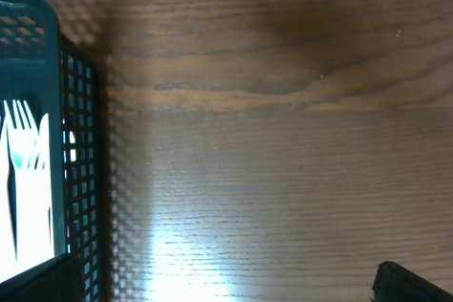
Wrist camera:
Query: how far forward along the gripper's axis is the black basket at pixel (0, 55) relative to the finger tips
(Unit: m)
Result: About 0.190 m, forward only.
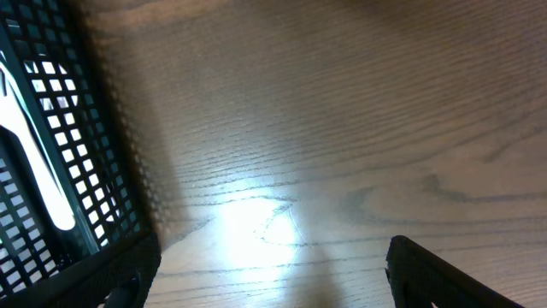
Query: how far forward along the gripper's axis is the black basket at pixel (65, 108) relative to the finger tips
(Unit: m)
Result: About 0.120 m, forward only.
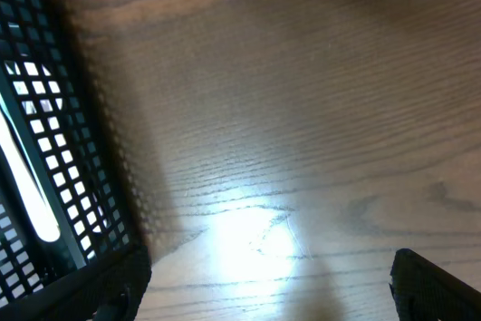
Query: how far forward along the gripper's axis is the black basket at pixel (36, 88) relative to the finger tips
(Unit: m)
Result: About 0.120 m, forward only.
